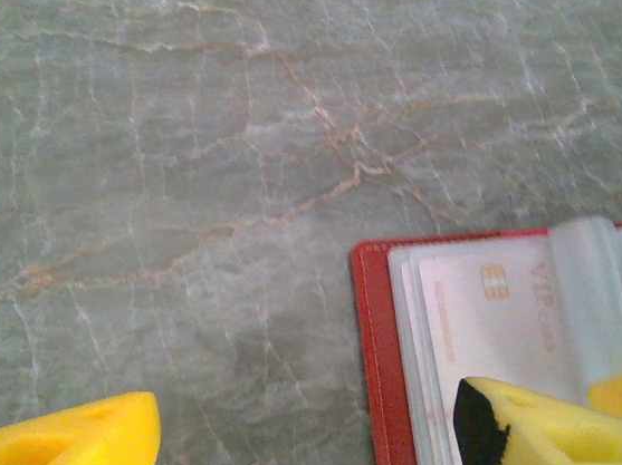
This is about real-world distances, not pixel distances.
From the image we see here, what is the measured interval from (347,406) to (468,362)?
4.3 cm

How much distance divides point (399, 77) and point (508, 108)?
48 millimetres

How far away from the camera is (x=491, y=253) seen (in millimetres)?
159

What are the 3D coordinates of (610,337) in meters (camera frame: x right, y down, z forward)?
(0.105, 0.037, 0.154)

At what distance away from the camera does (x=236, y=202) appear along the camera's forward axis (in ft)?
0.542

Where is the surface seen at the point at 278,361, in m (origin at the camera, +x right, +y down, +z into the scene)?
(-0.011, 0.045, 0.152)

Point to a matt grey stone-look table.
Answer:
[229,194]

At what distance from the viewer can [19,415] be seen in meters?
0.139

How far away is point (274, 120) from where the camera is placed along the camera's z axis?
0.575 feet

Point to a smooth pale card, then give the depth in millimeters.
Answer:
[496,307], 154 millimeters

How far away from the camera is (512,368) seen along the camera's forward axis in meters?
0.149

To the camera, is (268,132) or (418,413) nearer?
(418,413)

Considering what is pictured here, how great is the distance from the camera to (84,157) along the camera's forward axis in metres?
0.164

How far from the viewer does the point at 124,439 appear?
0.077 meters

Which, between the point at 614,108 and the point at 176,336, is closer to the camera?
the point at 176,336

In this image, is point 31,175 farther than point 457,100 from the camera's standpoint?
No

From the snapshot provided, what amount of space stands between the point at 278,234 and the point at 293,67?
0.072 metres

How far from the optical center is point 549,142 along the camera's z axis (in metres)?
0.186

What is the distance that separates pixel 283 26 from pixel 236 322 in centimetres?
12.5
